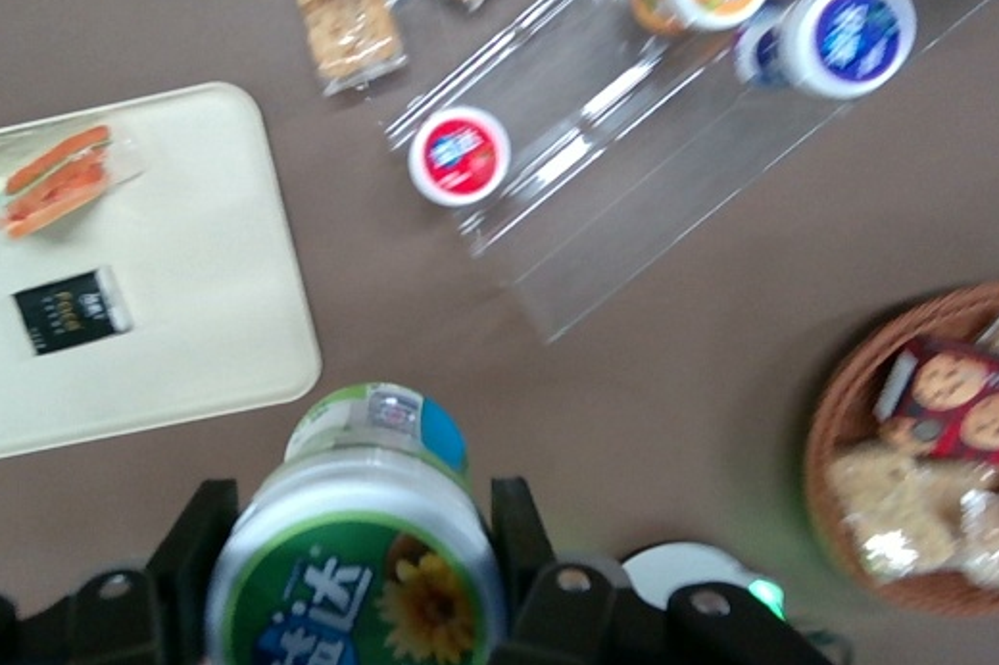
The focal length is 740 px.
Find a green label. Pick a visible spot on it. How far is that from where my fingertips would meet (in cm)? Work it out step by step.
Where the fingertips would meet: pixel (369, 505), depth ≈ 15.5 cm
Green label: pixel (354, 614), depth ≈ 12.9 cm
Forward = object depth - fingertip depth = 12.9 - 15.5 = -2.6 cm
Right of the fingertips ≈ -0.1 cm
Down from the fingertips ≈ 1.0 cm
Straight-line distance = sqrt(forward^2 + right^2 + down^2) = sqrt((-2.6)^2 + (-0.1)^2 + 1.0^2) = 2.8 cm
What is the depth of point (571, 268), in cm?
61.1
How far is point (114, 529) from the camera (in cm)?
65.1
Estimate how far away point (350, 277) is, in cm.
60.9
